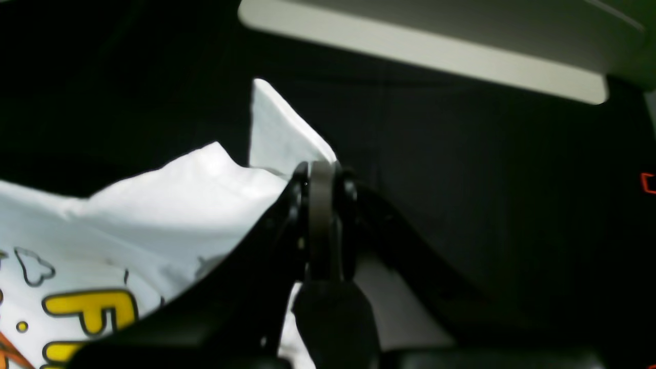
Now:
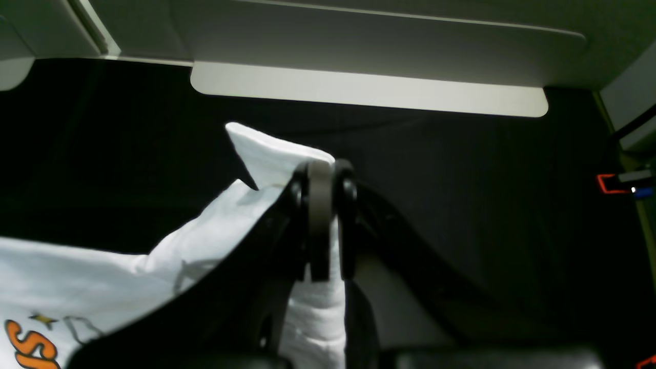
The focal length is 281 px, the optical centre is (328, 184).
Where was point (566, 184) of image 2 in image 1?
[613, 177]
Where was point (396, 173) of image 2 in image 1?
[437, 135]
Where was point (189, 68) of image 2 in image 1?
[240, 0]
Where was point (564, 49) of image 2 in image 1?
[638, 31]
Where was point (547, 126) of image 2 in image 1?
[602, 115]
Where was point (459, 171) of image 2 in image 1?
[502, 145]
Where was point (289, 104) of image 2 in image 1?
[335, 50]
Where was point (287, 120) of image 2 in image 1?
[331, 65]
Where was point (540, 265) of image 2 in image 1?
[573, 251]
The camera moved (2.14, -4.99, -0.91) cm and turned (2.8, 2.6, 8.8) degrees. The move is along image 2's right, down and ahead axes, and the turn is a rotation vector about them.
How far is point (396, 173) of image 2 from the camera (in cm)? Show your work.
In image 1: (437, 135)
Lens distortion: small
With the camera's turn undone = (437, 135) rotated by (-2.8, -2.6, -8.8) degrees = (414, 135)
Shift in y = 135 − 173 = -38 px
Pixels from centre = 135 − 184 = -49 px
Depth = (focal length × move down − pixels from centre × move ahead) ÷ shift = (281 × (-4.99) − (-49) × (-0.91)) ÷ (-38) = (-1402.19 − 44.59) ÷ (-38) = -1446.78 ÷ (-38) = 38.1 cm
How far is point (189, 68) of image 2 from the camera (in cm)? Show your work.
In image 1: (240, 0)
Lens distortion: small
With the camera's turn undone = (240, 0) rotated by (-2.8, -2.6, -8.8) degrees = (203, 32)
Shift in y = 32 − 68 = -36 px
Pixels from centre = 32 − 184 = -152 px
Depth = (focal length × move down − pixels from centre × move ahead) ÷ shift = (281 × (-4.99) − (-152) × (-0.91)) ÷ (-36) = (-1402.19 − 138.32) ÷ (-36) = -1540.51 ÷ (-36) = 42.8 cm
